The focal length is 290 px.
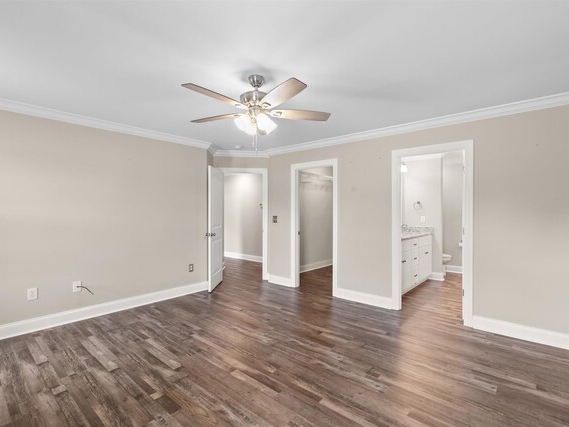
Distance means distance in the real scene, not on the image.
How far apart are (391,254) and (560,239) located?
5.57 ft

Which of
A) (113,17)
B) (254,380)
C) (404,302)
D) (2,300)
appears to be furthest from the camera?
(404,302)

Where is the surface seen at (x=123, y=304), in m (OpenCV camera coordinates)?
(-2.13, 1.21, 3.89)

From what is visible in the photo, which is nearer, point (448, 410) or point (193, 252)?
point (448, 410)

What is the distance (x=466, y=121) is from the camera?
3.28m

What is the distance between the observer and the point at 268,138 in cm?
441

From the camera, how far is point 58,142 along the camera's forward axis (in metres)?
3.42

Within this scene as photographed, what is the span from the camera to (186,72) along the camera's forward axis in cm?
235

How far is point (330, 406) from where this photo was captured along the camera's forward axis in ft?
6.46

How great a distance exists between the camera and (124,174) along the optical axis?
3934 mm

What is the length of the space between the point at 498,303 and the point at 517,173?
1.41 meters

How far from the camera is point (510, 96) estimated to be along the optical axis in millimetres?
2756

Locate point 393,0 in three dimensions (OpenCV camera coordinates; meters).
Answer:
(0.59, -1.14, 1.54)

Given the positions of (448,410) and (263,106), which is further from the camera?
(263,106)

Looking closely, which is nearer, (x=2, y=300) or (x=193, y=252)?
(x=2, y=300)

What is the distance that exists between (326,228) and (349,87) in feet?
15.2

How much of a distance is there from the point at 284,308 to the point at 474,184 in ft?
9.13

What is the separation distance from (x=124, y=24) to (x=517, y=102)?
11.6 ft

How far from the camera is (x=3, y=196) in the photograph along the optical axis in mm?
3080

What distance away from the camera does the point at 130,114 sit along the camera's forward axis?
3416 millimetres

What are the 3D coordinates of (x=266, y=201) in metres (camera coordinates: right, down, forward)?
(-0.32, -0.22, 5.35)

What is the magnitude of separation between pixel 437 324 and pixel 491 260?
95 centimetres

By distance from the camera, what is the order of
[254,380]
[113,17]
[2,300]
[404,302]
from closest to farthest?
[113,17]
[254,380]
[2,300]
[404,302]
